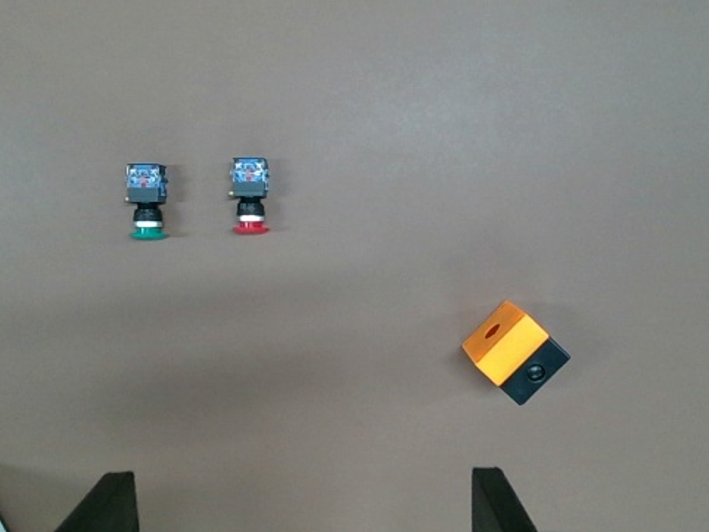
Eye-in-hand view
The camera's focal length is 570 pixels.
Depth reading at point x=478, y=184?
I'd estimate 61.8 centimeters.
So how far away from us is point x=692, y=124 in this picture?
Its depth is about 61.1 centimeters.
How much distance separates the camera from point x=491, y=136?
Roughly 61.1 centimeters.
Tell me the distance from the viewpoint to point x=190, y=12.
I'd estimate 58.9 centimeters.
